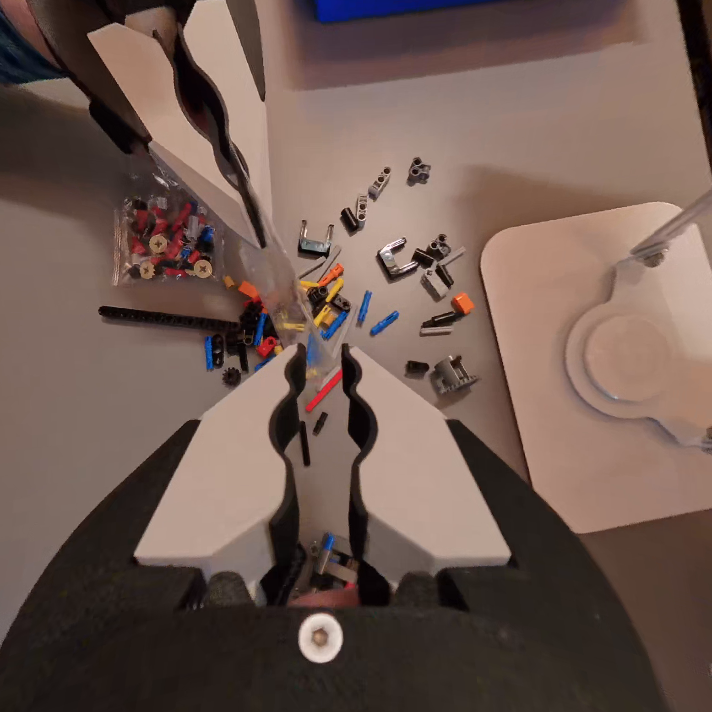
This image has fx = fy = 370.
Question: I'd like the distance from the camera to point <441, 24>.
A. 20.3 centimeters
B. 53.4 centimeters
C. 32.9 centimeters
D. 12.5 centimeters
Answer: C.

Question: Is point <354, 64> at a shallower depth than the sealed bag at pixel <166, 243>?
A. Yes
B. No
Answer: B.

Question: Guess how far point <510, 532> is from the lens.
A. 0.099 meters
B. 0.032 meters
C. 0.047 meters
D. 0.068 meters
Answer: D.

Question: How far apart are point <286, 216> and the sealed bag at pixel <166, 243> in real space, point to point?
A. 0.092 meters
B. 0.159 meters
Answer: A.

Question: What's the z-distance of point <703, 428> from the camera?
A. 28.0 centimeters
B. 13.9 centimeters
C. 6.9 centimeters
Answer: A.

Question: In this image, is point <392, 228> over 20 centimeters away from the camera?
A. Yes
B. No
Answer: A.

